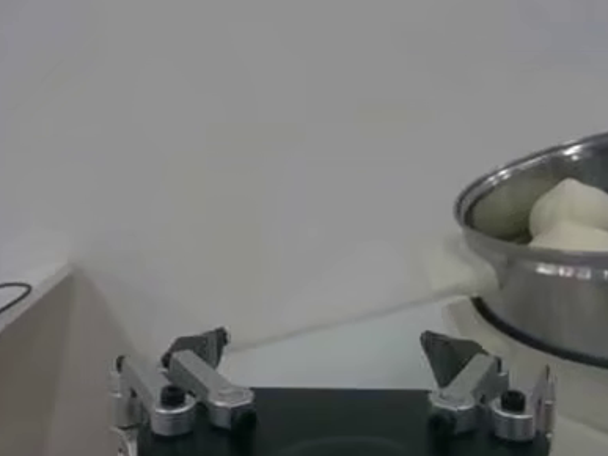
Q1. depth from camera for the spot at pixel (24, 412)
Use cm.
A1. 83.4 cm

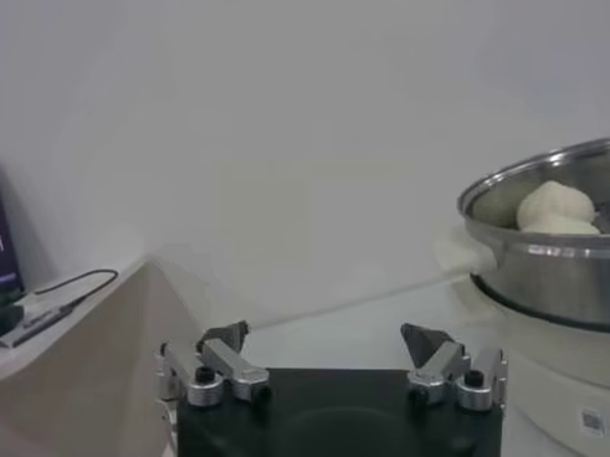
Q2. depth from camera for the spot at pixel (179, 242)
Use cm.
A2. 74.9 cm

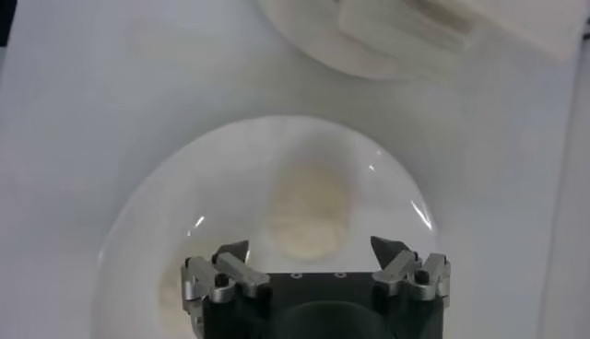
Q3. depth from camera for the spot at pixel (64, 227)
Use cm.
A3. 23.6 cm

